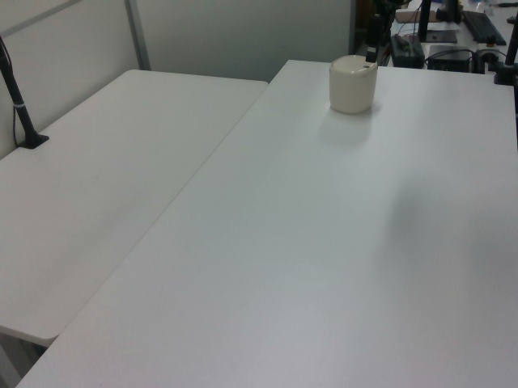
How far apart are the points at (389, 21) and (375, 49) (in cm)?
6.0
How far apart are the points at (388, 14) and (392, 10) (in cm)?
2.5
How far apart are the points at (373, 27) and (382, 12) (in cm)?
3.4
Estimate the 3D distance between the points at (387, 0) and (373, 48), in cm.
9.2
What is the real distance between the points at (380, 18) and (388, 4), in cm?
3.7
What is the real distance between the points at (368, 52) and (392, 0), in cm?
10.6
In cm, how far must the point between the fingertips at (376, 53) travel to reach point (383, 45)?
4.4
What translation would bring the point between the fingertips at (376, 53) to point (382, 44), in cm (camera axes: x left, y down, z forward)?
-1.9, -2.9, 2.7
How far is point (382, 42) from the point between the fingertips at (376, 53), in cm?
4.4
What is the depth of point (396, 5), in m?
0.96
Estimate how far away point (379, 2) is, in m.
0.96
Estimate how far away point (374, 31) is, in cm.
96.2
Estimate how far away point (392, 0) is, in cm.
95.0
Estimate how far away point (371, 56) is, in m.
1.01
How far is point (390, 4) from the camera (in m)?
0.96
